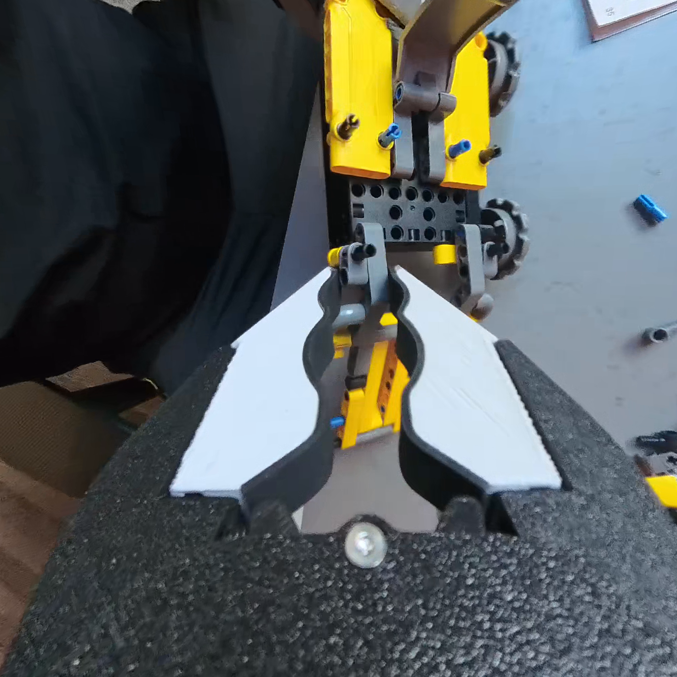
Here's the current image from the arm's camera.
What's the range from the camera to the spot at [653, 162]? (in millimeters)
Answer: 159 millimeters
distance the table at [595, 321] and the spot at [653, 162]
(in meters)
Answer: 0.081 meters
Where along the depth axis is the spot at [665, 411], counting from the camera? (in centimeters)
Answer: 16.9 centimeters
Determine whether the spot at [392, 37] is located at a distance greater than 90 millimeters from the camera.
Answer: Yes
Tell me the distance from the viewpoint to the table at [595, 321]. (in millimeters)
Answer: 177 millimeters
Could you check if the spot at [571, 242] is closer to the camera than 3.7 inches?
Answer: No
